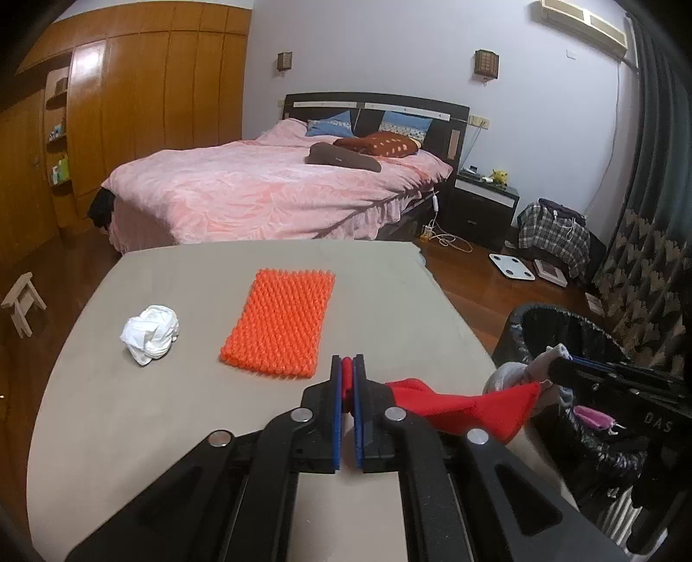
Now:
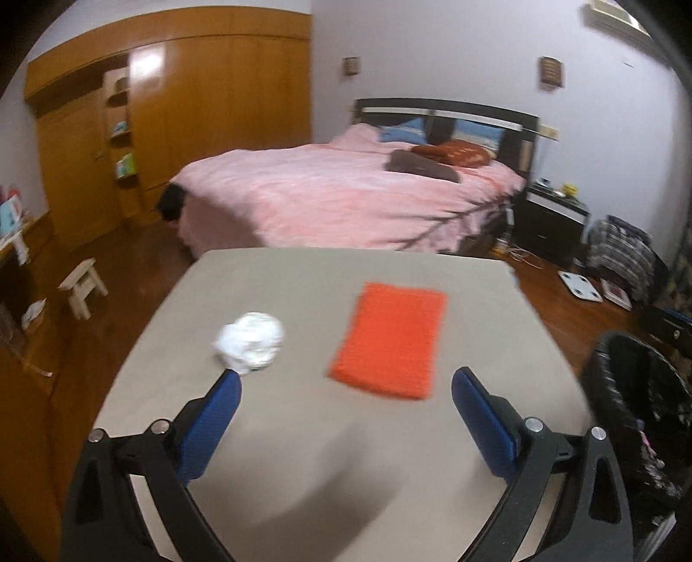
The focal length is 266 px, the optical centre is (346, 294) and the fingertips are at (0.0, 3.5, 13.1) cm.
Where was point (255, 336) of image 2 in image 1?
[153, 326]
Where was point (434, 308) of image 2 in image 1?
[320, 289]
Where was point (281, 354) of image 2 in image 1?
[179, 342]
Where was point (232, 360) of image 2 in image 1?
[135, 351]
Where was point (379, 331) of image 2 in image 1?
[266, 315]
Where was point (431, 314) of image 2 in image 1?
[319, 294]
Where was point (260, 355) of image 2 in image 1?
[158, 344]
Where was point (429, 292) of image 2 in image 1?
[318, 274]
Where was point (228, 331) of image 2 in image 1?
[130, 323]
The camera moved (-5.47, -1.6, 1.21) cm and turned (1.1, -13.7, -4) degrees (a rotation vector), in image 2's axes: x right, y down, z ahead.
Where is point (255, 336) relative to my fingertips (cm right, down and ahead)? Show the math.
Match in image 1: (153, 326)
Lens distortion: too large to triangulate
Depth by eye ~ 24.6 cm
Right of the camera ~ -8.8 cm
Down from the camera ~ 4.1 cm
Offset = (right, down, depth) - fingertips = (-8.8, 4.1, 24.6) - (0.0, 3.5, 13.1) = (-8.8, 0.6, 11.5) cm
Between the fingers? no
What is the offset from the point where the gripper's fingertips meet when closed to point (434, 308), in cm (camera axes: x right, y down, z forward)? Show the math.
Match in image 1: (320, 289)
Lens distortion: small
Without the rotation = (320, 289) rotated by (-1.1, 13.7, 4) degrees = (384, 295)
Parallax in x = 384 - 434 = -50 px
Pixels from centre = 384 - 346 = 38 px
Depth = (focal length * move right - pixels from centre * move ahead) / parallax = (266 * (-5.47) - 38 * 1.21) / (-50) = (-1455.02 - 45.98) / (-50) = -1501 / (-50) = 30.0 cm
Right of the camera ~ 10.3 cm
Down from the camera ~ 1.7 cm
Offset = (right, down, depth) - fingertips = (10.3, 1.7, 30.0) - (0.0, 3.5, 13.1) = (10.3, -1.8, 16.9) cm
Between the fingers? no
